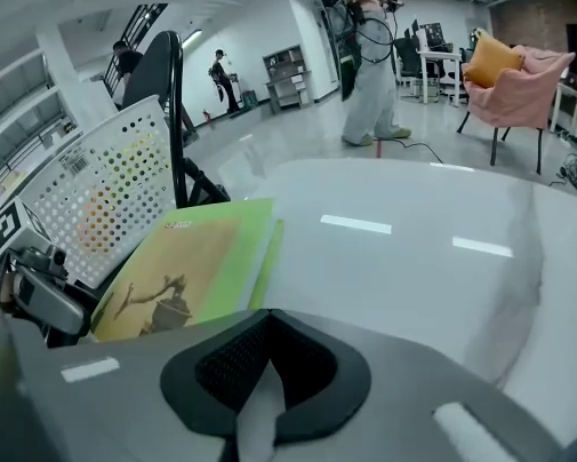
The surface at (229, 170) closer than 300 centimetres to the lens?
Yes
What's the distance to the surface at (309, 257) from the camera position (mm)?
144 millimetres
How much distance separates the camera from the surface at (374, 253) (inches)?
5.1 inches
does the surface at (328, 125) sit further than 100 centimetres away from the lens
Yes
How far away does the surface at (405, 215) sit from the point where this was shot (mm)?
145 millimetres
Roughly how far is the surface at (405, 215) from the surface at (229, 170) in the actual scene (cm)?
175.9 centimetres
